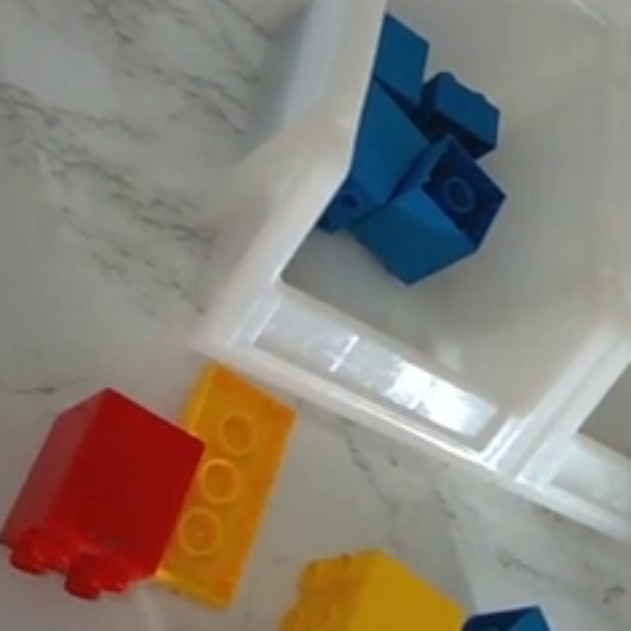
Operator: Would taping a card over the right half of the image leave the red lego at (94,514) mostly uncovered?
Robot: yes
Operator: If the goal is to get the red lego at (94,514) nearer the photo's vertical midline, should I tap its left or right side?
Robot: left
